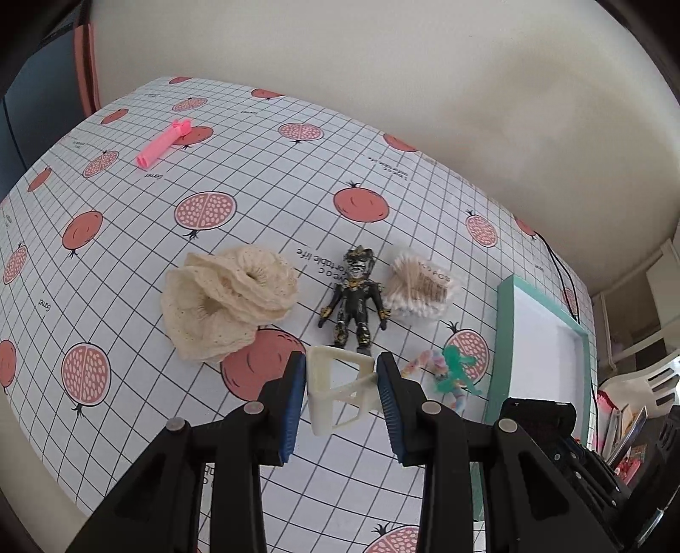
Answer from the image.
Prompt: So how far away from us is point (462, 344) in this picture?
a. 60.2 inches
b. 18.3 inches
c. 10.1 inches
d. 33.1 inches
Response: c.

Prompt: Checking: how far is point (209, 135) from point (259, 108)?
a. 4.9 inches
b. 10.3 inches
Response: a.

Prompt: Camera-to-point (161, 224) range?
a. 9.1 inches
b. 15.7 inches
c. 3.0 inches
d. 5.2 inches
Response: a.

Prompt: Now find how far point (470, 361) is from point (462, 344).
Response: 0.9 inches.

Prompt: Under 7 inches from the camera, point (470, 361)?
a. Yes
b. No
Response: b.

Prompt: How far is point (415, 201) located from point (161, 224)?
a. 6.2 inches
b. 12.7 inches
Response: b.

